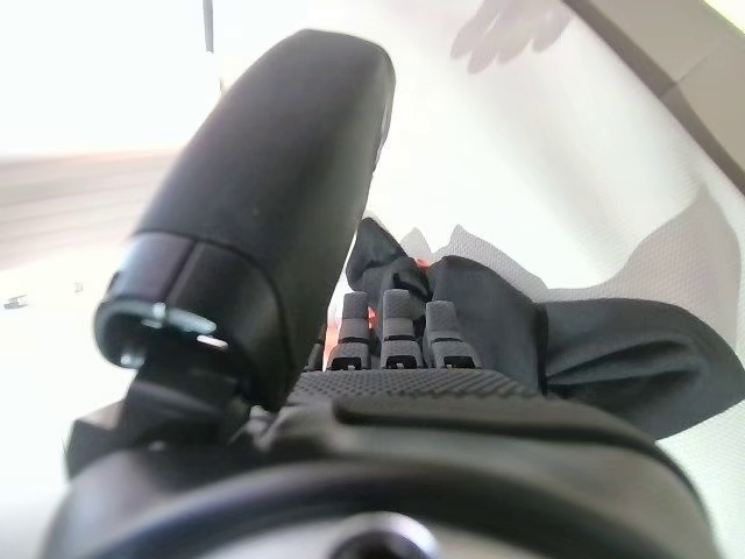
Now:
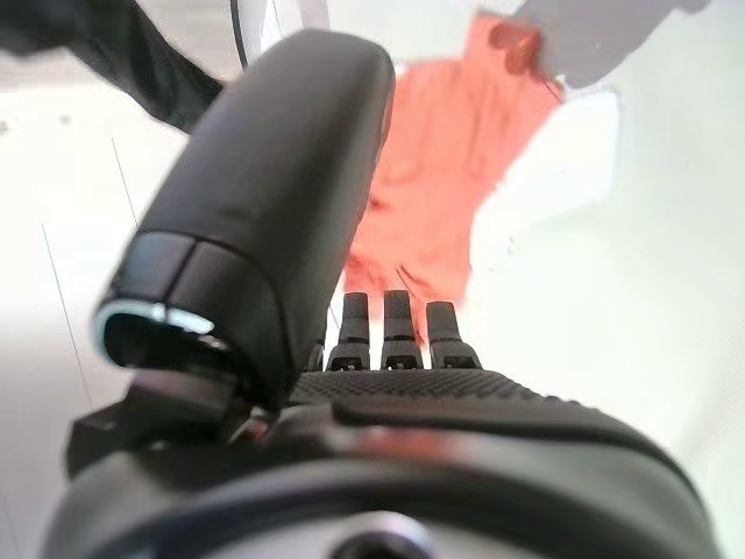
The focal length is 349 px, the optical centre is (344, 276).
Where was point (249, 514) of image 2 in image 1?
on the gripper
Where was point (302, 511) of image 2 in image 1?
on the gripper
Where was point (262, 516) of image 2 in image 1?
on the gripper
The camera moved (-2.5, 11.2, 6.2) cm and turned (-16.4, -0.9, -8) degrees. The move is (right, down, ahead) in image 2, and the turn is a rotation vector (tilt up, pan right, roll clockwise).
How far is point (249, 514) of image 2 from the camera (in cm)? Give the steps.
Same point in image 1: it moves with the camera, so can't triangulate
Depth ~ 5.0 cm
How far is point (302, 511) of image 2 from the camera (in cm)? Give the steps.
Same point in image 1: it moves with the camera, so can't triangulate
Depth ~ 5.1 cm
